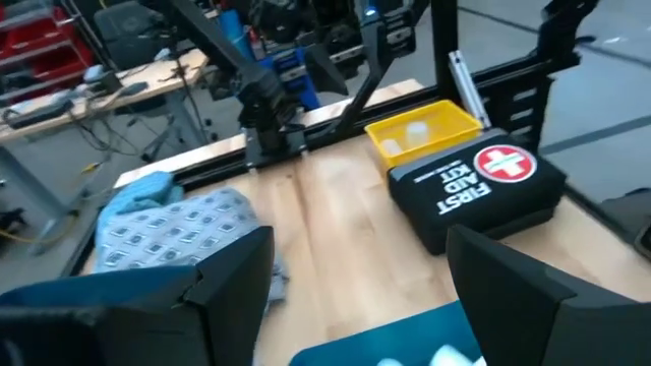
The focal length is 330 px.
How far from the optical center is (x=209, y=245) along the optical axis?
0.39m

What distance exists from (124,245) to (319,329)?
0.25m

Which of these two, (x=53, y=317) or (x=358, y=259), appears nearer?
(x=53, y=317)

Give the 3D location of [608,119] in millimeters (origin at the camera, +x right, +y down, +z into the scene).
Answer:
(1510, -359, 1755)

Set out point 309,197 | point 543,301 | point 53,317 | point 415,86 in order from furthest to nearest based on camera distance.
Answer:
1. point 415,86
2. point 309,197
3. point 543,301
4. point 53,317

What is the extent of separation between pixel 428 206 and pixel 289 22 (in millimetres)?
315

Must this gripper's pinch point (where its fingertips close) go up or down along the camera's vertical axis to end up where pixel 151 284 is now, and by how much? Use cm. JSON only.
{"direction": "down", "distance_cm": 7.5}

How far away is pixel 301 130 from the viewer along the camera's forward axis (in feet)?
2.20

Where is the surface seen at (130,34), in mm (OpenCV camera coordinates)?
(-1498, -1153, 2473)

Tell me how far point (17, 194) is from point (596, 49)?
4.79 metres

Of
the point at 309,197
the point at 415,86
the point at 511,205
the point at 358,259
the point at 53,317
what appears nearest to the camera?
the point at 53,317

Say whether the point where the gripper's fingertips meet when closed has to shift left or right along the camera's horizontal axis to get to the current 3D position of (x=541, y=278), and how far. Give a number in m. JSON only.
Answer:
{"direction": "right", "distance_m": 0.035}

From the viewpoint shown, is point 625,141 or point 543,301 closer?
point 543,301

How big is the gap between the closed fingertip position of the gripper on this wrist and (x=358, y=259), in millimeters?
319

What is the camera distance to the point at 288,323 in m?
0.37

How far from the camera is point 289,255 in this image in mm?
455

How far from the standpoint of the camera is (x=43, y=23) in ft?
11.53

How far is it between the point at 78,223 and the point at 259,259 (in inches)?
113.50

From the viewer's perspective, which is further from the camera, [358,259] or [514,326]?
[358,259]

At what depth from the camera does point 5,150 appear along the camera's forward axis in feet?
6.89

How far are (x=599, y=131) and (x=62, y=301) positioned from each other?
2.21 m

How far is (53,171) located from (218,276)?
3.88 metres

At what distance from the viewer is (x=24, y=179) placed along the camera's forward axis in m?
2.18

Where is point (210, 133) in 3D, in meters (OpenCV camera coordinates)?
(-0.976, -0.432, 2.714)

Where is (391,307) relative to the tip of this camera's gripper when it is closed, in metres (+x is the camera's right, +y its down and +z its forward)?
(0.058, 0.112, 0.246)

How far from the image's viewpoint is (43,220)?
247.4cm

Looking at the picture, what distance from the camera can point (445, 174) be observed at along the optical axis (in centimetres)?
40.4
